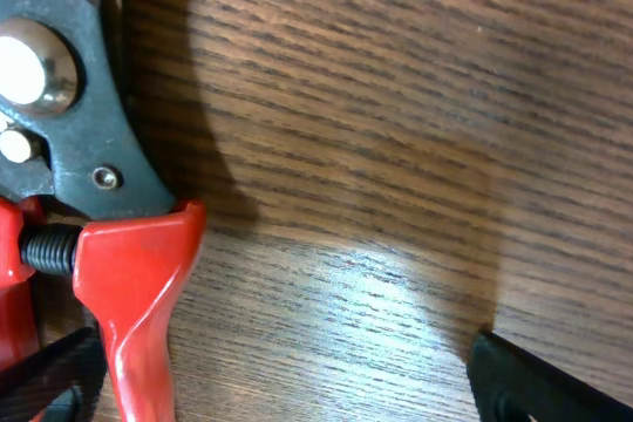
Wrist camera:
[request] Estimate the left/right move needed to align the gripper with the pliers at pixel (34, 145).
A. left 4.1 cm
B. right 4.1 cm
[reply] A. left 4.1 cm
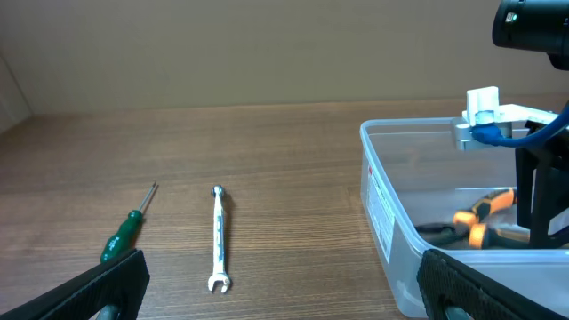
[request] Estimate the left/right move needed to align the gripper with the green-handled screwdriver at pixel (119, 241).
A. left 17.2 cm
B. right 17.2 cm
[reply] A. left 17.2 cm
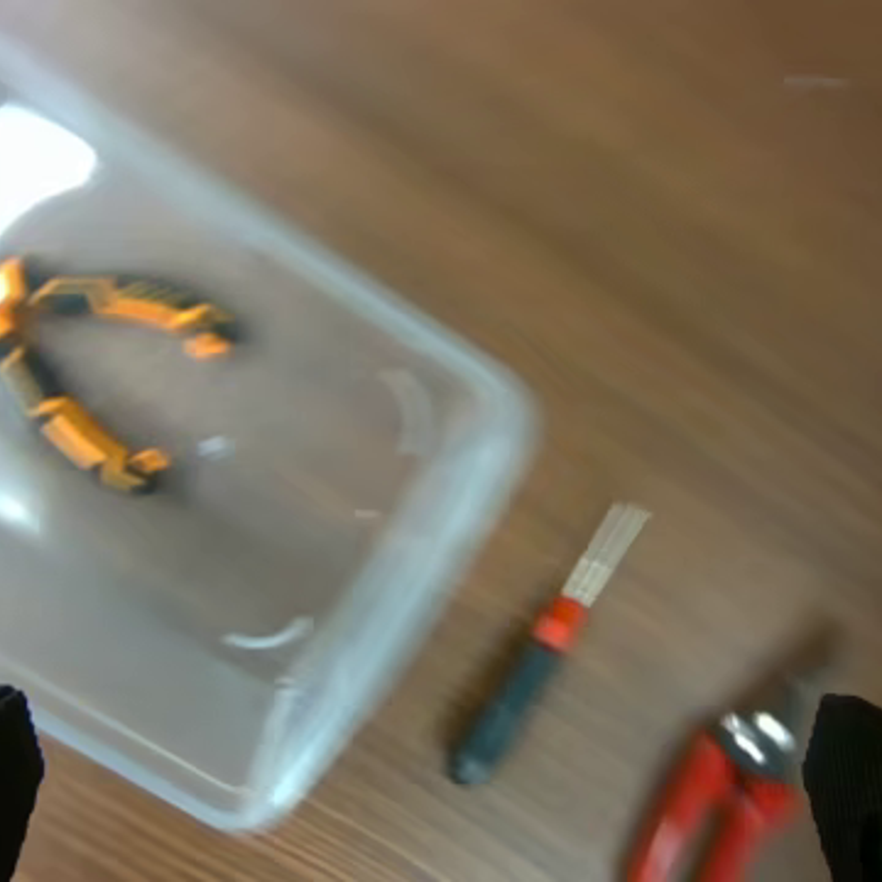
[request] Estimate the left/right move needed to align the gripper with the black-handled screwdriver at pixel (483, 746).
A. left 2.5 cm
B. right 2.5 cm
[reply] B. right 2.5 cm
